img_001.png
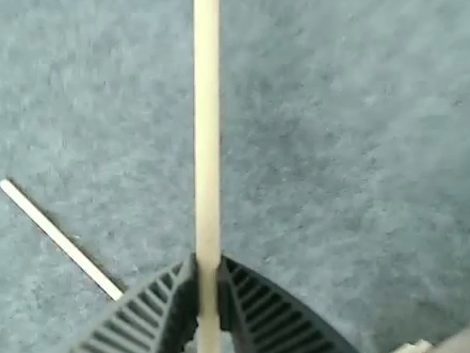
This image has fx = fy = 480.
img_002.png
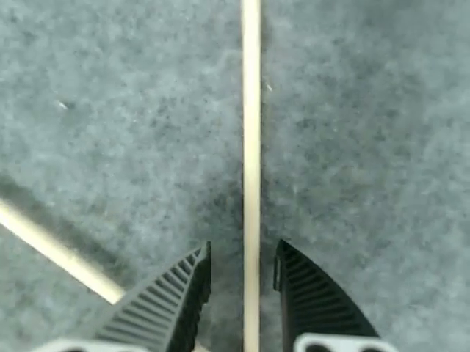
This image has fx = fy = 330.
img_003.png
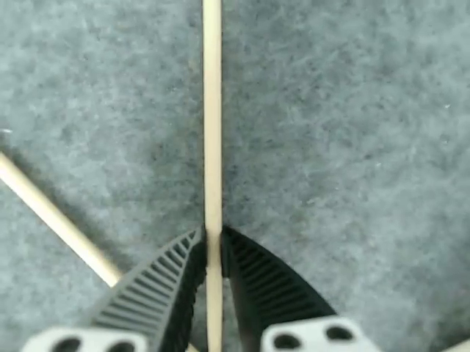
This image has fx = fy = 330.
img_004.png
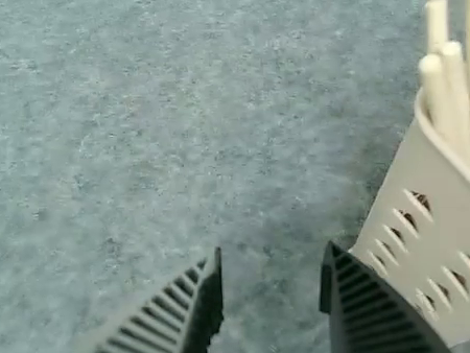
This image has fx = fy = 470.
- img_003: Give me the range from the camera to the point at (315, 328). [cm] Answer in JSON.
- {"value_cm": 7.4}
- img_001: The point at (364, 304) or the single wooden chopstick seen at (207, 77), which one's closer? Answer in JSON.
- {"value": "single wooden chopstick seen at (207, 77)"}
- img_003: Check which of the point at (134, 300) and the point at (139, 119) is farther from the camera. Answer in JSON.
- {"value": "point at (139, 119)"}
